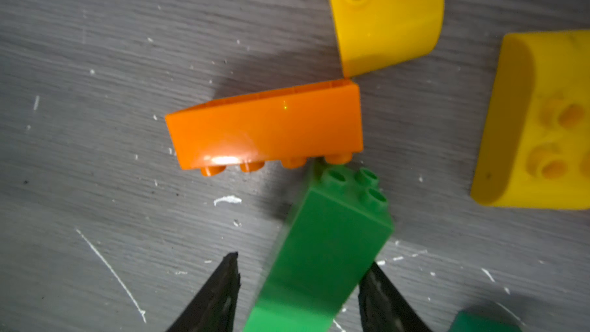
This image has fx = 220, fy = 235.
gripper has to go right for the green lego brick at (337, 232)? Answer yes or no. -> Yes
